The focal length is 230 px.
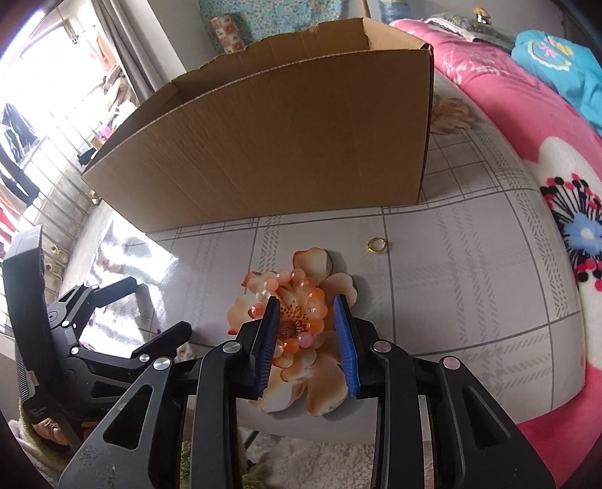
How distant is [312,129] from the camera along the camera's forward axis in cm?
10.7

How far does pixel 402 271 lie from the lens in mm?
134

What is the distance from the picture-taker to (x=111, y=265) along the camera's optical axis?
0.757ft

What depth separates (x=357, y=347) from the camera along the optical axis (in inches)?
3.09

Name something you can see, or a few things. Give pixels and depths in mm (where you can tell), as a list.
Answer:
- small gold ring [376,245]
- pink floral blanket [546,158]
- open cardboard box [263,151]: 122 mm

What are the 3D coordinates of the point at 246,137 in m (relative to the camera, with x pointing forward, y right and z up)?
(0.113, -0.033, 0.060)

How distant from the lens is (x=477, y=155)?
0.468ft

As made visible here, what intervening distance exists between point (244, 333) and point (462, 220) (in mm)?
147

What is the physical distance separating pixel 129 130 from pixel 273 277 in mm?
259

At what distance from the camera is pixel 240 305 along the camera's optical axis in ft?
0.504

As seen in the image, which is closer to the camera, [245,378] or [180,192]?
[245,378]

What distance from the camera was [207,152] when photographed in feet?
0.402

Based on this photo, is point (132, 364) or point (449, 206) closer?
point (132, 364)

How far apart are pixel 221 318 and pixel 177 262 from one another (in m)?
0.082

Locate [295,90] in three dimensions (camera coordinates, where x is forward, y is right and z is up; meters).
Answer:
(0.087, -0.005, 0.071)

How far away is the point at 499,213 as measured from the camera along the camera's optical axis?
11.6cm

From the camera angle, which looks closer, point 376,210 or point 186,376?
point 186,376

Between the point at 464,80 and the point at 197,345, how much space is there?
1.507 ft
